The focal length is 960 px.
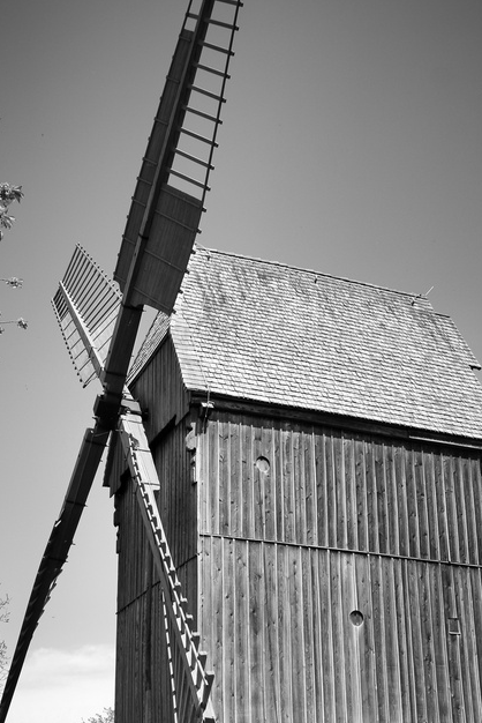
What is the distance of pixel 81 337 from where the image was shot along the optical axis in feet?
69.7

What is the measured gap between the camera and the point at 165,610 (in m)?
15.2

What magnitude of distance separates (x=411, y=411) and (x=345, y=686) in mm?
5538

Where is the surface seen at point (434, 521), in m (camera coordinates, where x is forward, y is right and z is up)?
(18.06, 3.68, -3.04)

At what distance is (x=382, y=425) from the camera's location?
1814 cm

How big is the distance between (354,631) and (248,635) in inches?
81.2

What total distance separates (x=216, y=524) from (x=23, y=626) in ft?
21.2

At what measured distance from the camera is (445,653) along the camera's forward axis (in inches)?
671

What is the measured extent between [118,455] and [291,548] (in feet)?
20.3

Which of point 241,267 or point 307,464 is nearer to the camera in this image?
point 307,464

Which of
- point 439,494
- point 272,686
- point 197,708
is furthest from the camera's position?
point 439,494

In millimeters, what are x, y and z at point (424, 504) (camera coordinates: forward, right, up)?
(18098, 3505, -2708)

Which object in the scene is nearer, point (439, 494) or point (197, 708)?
point (197, 708)

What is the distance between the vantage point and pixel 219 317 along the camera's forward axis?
18.8 metres

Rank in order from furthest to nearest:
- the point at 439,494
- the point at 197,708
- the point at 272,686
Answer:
the point at 439,494 → the point at 272,686 → the point at 197,708

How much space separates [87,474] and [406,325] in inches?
305

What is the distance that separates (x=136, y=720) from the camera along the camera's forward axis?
18.3m

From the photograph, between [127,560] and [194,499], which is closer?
[194,499]

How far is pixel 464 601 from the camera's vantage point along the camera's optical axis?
57.9 ft

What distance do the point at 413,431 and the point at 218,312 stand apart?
14.5ft

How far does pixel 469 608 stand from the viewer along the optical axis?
58.0 ft

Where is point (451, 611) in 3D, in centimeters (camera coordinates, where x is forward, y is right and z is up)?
(1743, 391, -462)

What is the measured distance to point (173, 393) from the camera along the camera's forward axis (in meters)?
18.1
